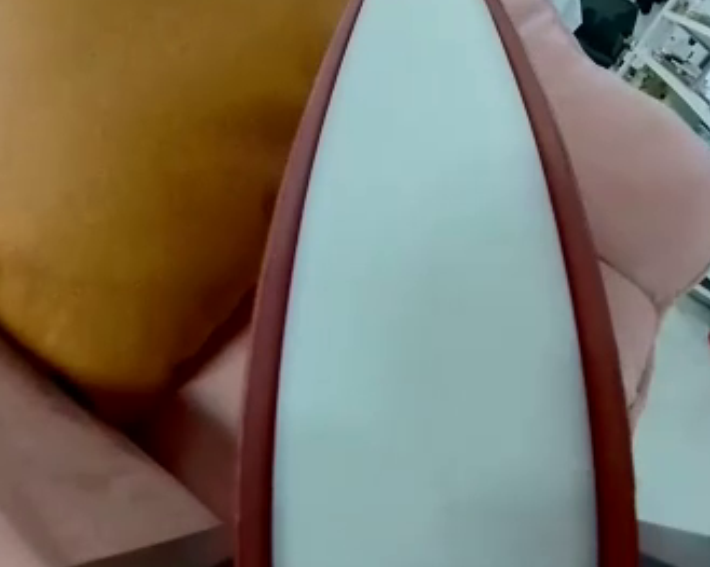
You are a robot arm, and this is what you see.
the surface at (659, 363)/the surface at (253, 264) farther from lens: The surface at (659, 363).
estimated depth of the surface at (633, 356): 22.9 centimeters.
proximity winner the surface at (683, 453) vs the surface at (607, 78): The surface at (607, 78).
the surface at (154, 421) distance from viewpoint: 16.7 centimeters.
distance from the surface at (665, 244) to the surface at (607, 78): 17.2 centimeters.
